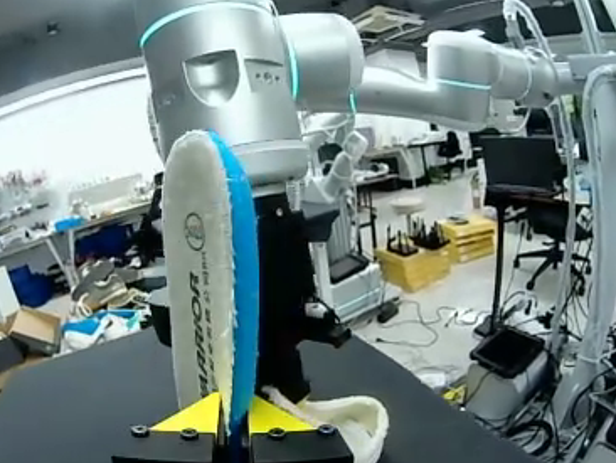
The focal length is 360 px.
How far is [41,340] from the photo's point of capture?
1046mm

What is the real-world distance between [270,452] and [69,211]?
15.886ft

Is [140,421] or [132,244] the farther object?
[132,244]

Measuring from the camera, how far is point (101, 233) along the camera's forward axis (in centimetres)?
373.7

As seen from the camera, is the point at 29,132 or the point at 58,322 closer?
the point at 58,322

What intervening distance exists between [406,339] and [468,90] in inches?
61.12

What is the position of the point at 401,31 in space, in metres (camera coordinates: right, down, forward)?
(1.628, -3.184, 4.935)

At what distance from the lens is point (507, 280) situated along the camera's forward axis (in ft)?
7.390

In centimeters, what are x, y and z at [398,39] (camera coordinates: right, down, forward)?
(171.4, -334.5, 548.6)

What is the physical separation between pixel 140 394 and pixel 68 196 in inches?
175.00

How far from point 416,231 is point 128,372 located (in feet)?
7.449

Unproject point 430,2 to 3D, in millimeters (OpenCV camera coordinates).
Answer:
(1958, -3345, 4239)

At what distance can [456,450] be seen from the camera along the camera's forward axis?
0.315m

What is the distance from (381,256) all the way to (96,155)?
12.411 feet

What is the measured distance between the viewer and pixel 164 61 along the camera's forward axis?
19.0cm

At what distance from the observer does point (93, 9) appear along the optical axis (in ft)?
9.838

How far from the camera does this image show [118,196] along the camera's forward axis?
4109mm

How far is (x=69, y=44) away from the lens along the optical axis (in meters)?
3.243

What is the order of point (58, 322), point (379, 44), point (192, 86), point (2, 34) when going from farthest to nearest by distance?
point (379, 44) → point (2, 34) → point (58, 322) → point (192, 86)

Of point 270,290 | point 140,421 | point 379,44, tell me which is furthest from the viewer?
point 379,44

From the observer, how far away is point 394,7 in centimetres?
426.7

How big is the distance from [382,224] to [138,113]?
3.486 metres

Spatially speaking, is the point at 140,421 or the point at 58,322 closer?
the point at 140,421
